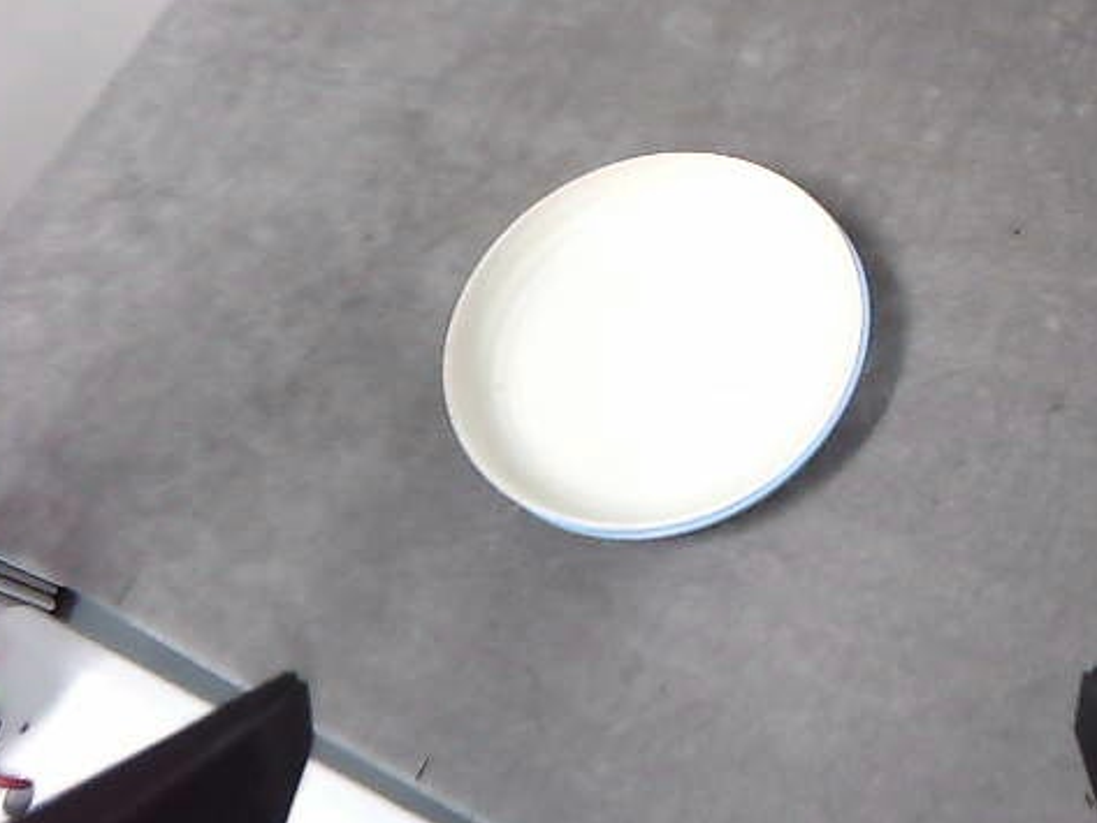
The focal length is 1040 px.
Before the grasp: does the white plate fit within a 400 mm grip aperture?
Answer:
Yes.
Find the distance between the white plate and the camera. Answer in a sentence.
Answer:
The depth of the white plate is 504 mm.
